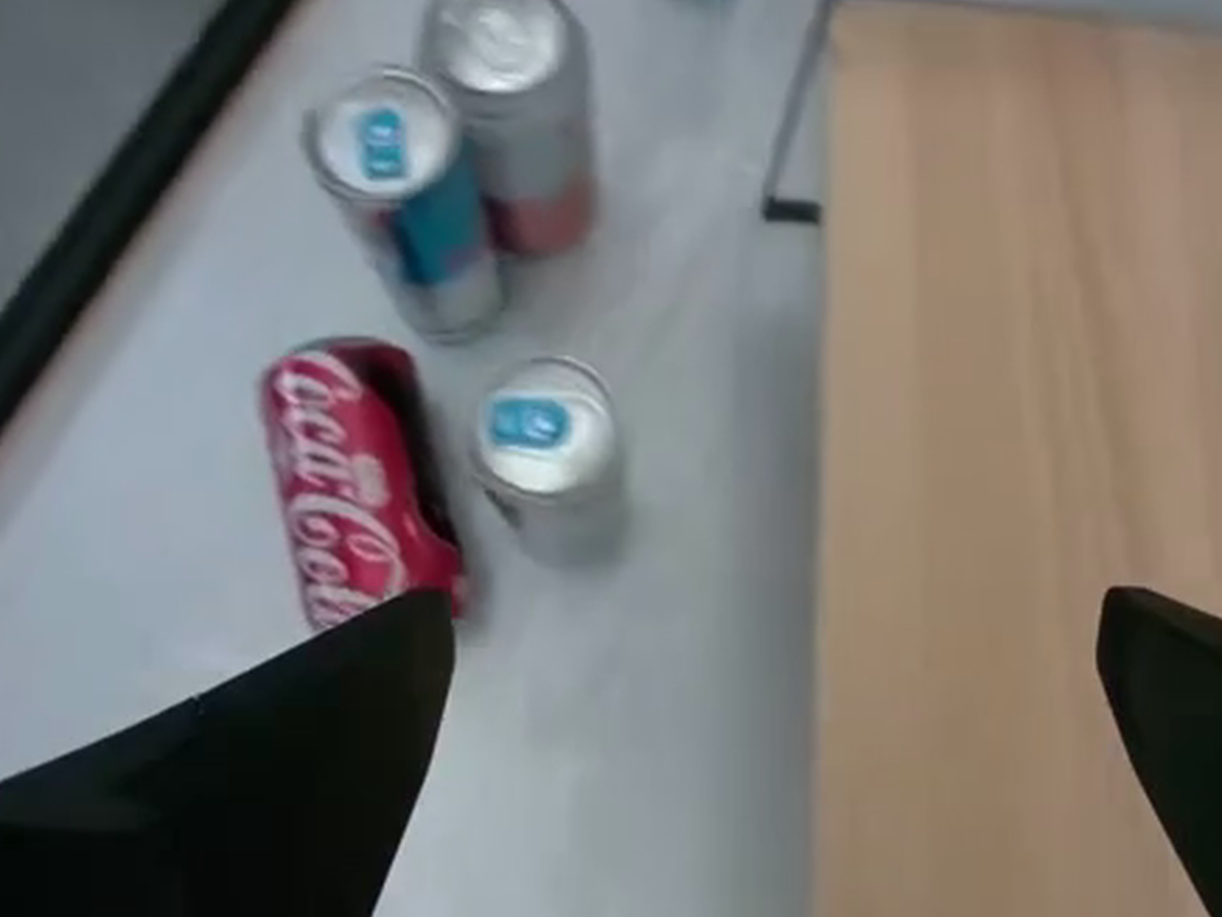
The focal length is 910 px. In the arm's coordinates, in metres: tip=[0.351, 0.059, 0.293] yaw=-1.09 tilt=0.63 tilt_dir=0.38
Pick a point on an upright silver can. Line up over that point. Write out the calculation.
Upright silver can: at (547, 458)
Spot straight below the gripper: (657, 696)
Gap right in the picture ≈ -0.040 m
Gap up in the picture ≈ 0.067 m
Picture right, in the arm's axes = (cos(yaw), sin(yaw)) = (cos(-1.09), sin(-1.09)) = (0.462, -0.887)
Picture up, in the arm's axes = (-sin(yaw), cos(yaw)) = (0.887, 0.462)
Move = gap right × picture right + gap up × picture up = -0.040 × (0.462, -0.887) + 0.067 × (0.887, 0.462) = (0.041, 0.066) m
Goal = tip + move = (0.351, 0.059) + (0.041, 0.066) = (0.392, 0.125) m
Length of the move = √(0.041² + 0.066²) = 0.078 m
Lined up before moving (within 0.02 m)? 0.078 ≥ 0.02, so no
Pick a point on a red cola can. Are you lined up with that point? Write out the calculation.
Red cola can: at (354, 486)
Spot straight below the gripper: (657, 696)
Gap right in the picture ≈ -0.119 m
Gap up in the picture ≈ 0.075 m
Picture right, in the arm's axes = (cos(yaw), sin(yaw)) = (cos(-1.09), sin(-1.09)) = (0.462, -0.887)
Picture up, in the arm's axes = (-sin(yaw), cos(yaw)) = (0.887, 0.462)
Move = gap right × picture right + gap up × picture up = -0.119 × (0.462, -0.887) + 0.075 × (0.887, 0.462) = (0.012, 0.140) m
Goal = tip + move = (0.351, 0.059) + (0.012, 0.140) = (0.363, 0.199) m
Length of the move = √(0.012² + 0.140²) = 0.141 m
Lined up (within 0.02 m)? 0.141 ≥ 0.02, so no
